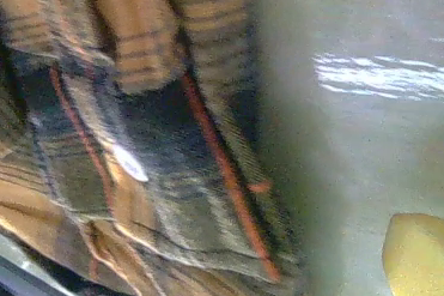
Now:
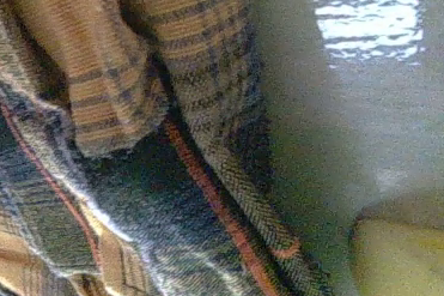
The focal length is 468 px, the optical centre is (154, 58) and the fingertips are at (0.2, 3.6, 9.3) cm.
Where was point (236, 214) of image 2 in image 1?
[226, 152]
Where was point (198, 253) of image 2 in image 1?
[195, 179]
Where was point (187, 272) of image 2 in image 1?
[185, 197]
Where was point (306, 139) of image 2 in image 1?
[285, 113]
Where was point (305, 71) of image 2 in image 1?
[288, 61]
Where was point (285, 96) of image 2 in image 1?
[271, 78]
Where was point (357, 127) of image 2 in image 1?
[323, 108]
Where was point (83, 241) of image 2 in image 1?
[100, 189]
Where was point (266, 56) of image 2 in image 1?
[260, 46]
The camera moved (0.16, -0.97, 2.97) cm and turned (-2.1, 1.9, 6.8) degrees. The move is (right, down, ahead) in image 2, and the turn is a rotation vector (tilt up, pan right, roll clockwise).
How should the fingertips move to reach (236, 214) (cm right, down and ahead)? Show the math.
Match in image 1: (226, 152)
Lens distortion: small
Without the rotation = (226, 152) rotated by (2.1, -1.9, -6.8) degrees = (219, 126)
Disparity in y = 126 - 214 = -88 px
Pixels from centre = 126 - 58 = 68 px
Depth = (focal length * move down - pixels from centre * move ahead) / disparity = (468 * (-0.97) - 68 * 2.97) / (-88) = (-453.96 - 201.96) / (-88) = -655.92 / (-88) = 7.5 cm
Right of the camera = (x - centre x) * depth / focal length = (236 - 154) * 7.5 / 468 = 1.3 cm
Down from the camera = (y - centre y) * depth / focal length = (214 - 58) * 7.5 / 468 = 2.5 cm
Offset = (right, down, depth) - fingertips = (1.3, 2.5, 7.5) - (0.2, 3.6, 9.3) = (1.1, -1.1, -1.8) cm
If I closed now, would that point be between the fingertips? maybe
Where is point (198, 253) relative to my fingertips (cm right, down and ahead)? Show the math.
Match in image 1: (195, 179)
Lens distortion: small
Without the rotation = (195, 179) rotated by (2.1, -1.9, -6.8) degrees = (192, 156)
Disparity in y = 156 - 253 = -97 px
Pixels from centre = 156 - 58 = 98 px
Depth = (focal length * move down - pixels from centre * move ahead) / disparity = (468 * (-0.97) - 98 * 2.97) / (-97) = (-453.96 - 291.06) / (-97) = -745.02 / (-97) = 7.7 cm
Right of the camera = (x - centre x) * depth / focal length = (198 - 154) * 7.7 / 468 = 0.7 cm
Down from the camera = (y - centre y) * depth / focal length = (253 - 58) * 7.7 / 468 = 3.2 cm
Offset = (right, down, depth) - fingertips = (0.7, 3.2, 7.7) - (0.2, 3.6, 9.3) = (0.5, -0.4, -1.6) cm
If I closed now, would that point be between the fingertips? maybe
